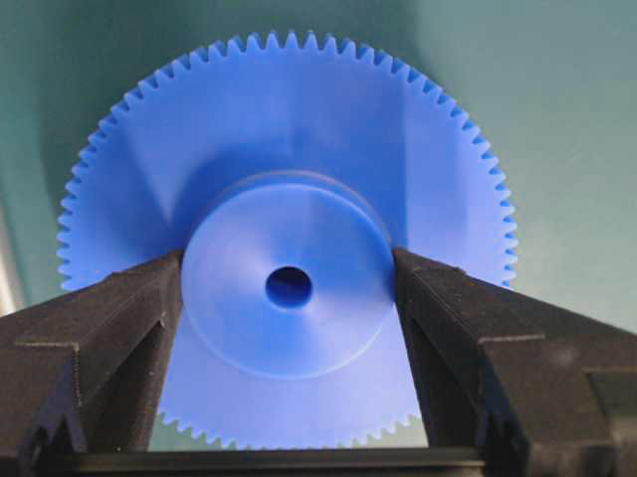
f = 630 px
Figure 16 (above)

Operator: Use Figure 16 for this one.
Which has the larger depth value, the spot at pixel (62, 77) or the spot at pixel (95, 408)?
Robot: spot at pixel (62, 77)
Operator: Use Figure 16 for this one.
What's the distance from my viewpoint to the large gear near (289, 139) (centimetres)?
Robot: 16.7
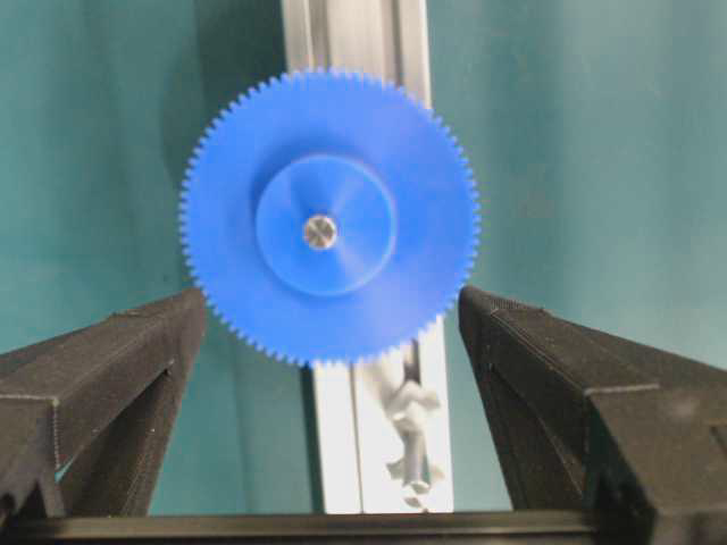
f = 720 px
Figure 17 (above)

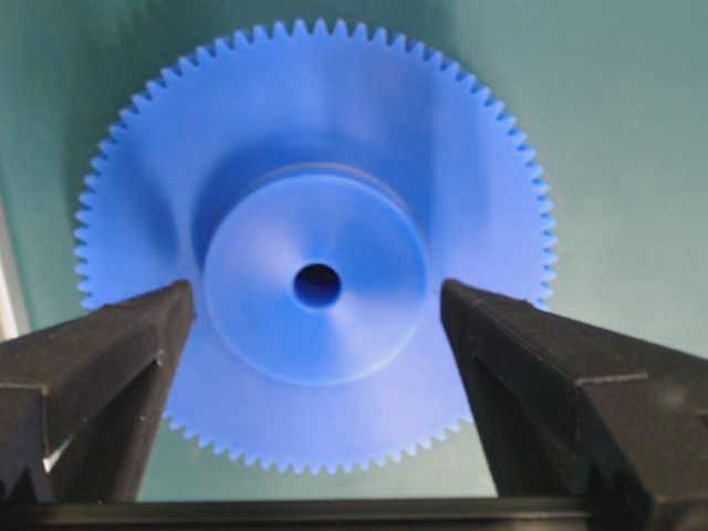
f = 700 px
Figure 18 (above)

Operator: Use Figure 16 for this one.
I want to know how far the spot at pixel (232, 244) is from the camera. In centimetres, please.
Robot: 16.7
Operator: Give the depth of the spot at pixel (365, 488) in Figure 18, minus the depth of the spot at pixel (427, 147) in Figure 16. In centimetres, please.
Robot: 7.3
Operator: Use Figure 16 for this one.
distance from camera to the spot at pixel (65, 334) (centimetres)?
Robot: 10.4
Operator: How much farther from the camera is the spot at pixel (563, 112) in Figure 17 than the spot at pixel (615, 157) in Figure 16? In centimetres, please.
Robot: 15.0
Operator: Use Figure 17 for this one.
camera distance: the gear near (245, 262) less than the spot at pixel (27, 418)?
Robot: No
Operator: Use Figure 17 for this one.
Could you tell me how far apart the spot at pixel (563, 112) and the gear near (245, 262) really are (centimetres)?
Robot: 16.5
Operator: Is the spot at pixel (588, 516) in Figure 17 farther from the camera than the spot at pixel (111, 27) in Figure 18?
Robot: No
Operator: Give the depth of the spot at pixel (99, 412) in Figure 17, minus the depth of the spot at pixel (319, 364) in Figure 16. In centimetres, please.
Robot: -6.8
